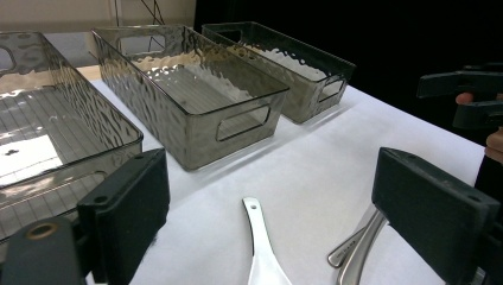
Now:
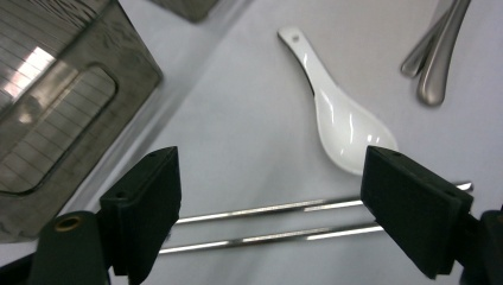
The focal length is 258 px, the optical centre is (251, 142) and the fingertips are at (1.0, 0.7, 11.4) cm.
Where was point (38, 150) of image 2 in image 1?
[17, 214]
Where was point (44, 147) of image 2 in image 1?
[22, 213]
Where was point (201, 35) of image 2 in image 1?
[187, 180]
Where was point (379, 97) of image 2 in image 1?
[304, 276]
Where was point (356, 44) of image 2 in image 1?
[297, 227]
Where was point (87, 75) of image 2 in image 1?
[89, 177]
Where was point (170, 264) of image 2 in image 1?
out of view
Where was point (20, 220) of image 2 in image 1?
out of view
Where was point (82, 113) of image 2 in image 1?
[74, 197]
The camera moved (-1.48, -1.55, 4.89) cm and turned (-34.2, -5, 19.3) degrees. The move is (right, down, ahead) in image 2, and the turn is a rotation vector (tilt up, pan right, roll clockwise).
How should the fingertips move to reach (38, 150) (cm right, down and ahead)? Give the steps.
Same point in image 1: (17, 214)
Lens distortion: small
Corrected for the turn = (17, 214) rotated by (34.2, 5, -19.3) degrees = (75, 122)
Shift in x = 75 − 38 = 37 px
Pixels from centre = 75 − 251 = -176 px
Depth = (focal length × move right − pixels from centre × move ahead) / shift = (258 × (-1.48) − (-176) × 4.89) / 37 = (-381.84 − (-860.64)) / 37 = 478.8 / 37 = 12.9 cm
Right of the camera ≈ -10.8 cm
Down from the camera ≈ 0.4 cm
From the fingertips = (right, down, depth) − fingertips = (-10.8, 0.4, 12.9) − (1.0, 0.7, 11.4) = (-11.8, -0.3, 1.5) cm
Is that point where the fingertips would close? no
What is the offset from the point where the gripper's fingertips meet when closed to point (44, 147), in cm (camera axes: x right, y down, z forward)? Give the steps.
Same point in image 1: (22, 213)
Lens distortion: small
Corrected for the turn = (22, 213) rotated by (34.2, 5, -19.3) degrees = (78, 120)
Shift in x = 78 − 44 = 34 px
Pixels from centre = 78 − 251 = -173 px
Depth = (focal length × move right − pixels from centre × move ahead) / shift = (258 × (-1.48) − (-173) × 4.89) / 34 = (-381.84 − (-845.97)) / 34 = 464.13 / 34 = 13.7 cm
Right of the camera = (x − centre x) × depth / focal length = (44 − 251) × 13.7 / 258 = -11.0 cm
Down from the camera = (y − centre y) × depth / focal length = (147 − 142) × 13.7 / 258 = 0.3 cm
From the fingertips = (right, down, depth) − fingertips = (-11.0, 0.3, 13.7) − (1.0, 0.7, 11.4) = (-12.0, -0.4, 2.3) cm
Is that point where the fingertips would close? no
